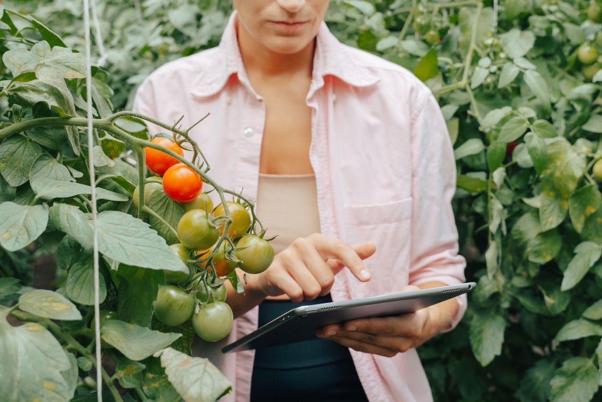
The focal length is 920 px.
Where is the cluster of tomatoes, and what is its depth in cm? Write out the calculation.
Pixel: (202, 246)
Endpoints: (175, 141), (220, 338)
Apparent size = √((220 − 175)² + (338 − 141)²) = 202 px
True size ≈ 21.3 cm
Depth = focal length × true size / apparent size = 920 × 21.3 / 202 = 97.0 cm
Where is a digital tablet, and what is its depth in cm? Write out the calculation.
Pixel: (340, 313)
Endpoints: (221, 349), (476, 284)
Apparent size = √((476 − 221)² + (349 − 284)²) = 263 px
True size ≈ 34.0 cm
Depth = focal length × true size / apparent size = 920 × 34.0 / 263 = 118.9 cm
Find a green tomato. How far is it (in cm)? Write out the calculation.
Pixel: (173, 305)
Endpoints: (157, 293), (189, 317)
Apparent size = √((189 − 157)² + (317 − 293)²) = 40 px
True size ≈ 4.3 cm
Depth = focal length × true size / apparent size = 920 × 4.3 / 40 = 98.9 cm
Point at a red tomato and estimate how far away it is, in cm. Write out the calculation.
Pixel: (181, 183)
Endpoints: (165, 173), (198, 193)
Apparent size = √((198 − 165)² + (193 − 173)²) = 39 px
True size ≈ 4.0 cm
Depth = focal length × true size / apparent size = 920 × 4.0 / 39 = 94.4 cm
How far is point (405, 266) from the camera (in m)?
1.69
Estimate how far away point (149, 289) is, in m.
0.95
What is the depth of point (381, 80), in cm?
173.2
